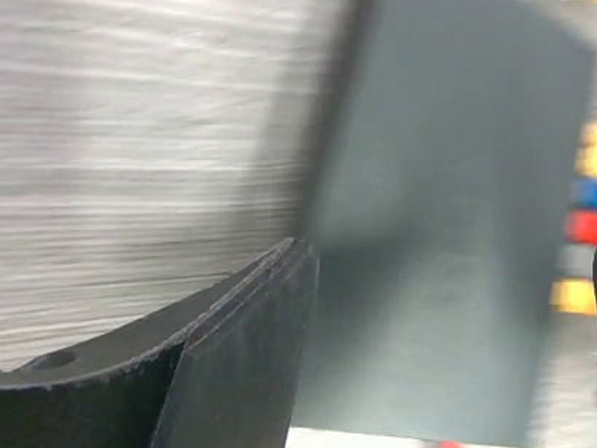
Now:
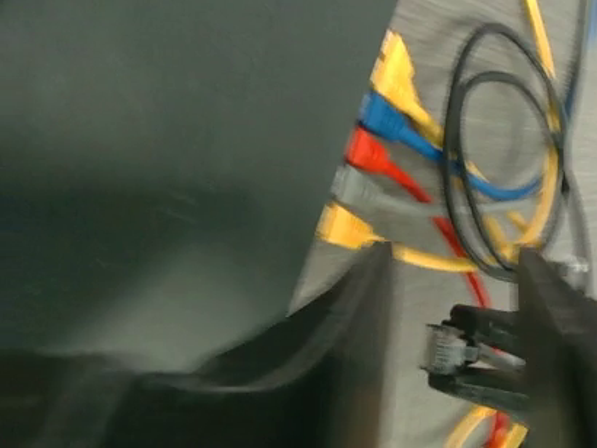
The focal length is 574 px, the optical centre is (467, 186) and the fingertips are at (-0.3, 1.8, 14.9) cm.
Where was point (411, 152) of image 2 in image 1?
out of view
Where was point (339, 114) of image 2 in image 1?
[546, 206]
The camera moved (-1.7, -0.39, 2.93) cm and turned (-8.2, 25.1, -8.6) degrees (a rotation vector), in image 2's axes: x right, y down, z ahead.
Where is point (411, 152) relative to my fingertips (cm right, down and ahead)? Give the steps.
Same point in image 1: out of view, so can't triangulate
Depth ~ 26.4 cm
Right of the camera = (x - centre x) * depth / focal length = (411 - 467) * 26.4 / 574 = -2.6 cm
Down from the camera = (y - centre y) * depth / focal length = (152 - 186) * 26.4 / 574 = -1.6 cm
From the fingertips = (right, down, depth) - fingertips = (-2.6, -1.6, 26.4) - (-0.3, 1.8, 14.9) = (-2.3, -3.4, 11.5) cm
Would the fingertips close on that exact spot? no
